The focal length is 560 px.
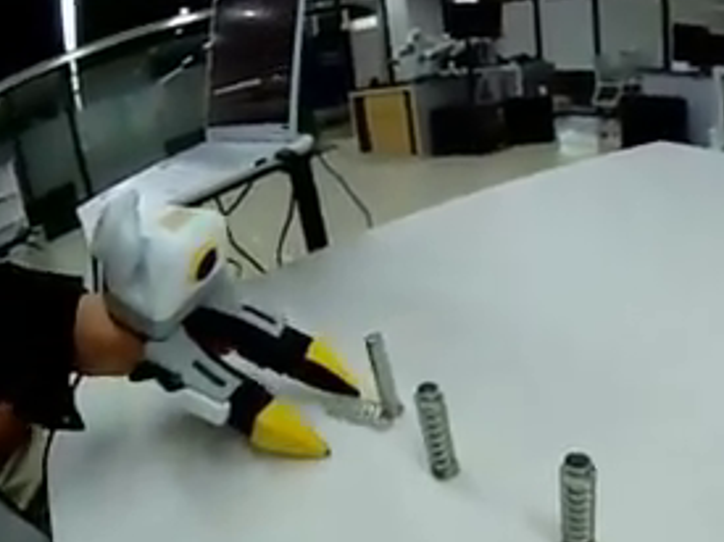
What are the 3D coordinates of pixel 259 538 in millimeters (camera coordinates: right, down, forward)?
(-64, 143, 284)

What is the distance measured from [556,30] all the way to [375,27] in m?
2.06

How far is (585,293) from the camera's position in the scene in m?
0.47

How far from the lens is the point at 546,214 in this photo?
69.0cm

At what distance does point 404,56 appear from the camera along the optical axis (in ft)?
18.18

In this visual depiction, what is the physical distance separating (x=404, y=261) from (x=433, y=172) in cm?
407.3

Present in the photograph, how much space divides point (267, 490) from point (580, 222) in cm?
49.8

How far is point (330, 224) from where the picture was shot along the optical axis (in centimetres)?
370.3

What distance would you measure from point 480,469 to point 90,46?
6.44m

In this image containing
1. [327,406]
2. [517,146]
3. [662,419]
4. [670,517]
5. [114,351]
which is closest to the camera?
[670,517]

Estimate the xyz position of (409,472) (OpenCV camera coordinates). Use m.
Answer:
(0.025, 0.115, 0.305)

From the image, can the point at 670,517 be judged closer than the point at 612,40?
Yes

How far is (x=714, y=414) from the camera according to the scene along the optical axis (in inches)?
11.07

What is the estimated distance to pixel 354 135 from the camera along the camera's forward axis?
6.17 metres

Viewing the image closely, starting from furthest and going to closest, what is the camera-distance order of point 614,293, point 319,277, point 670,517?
point 319,277 > point 614,293 > point 670,517

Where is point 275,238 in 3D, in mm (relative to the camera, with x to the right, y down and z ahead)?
(-557, -221, 3549)

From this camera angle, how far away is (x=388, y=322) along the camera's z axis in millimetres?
489

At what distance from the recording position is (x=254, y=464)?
0.35 metres

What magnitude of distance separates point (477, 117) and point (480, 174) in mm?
979

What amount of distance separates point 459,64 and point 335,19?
74.40 inches

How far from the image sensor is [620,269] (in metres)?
0.50

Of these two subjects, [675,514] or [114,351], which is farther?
[114,351]

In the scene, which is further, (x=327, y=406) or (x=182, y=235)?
(x=327, y=406)
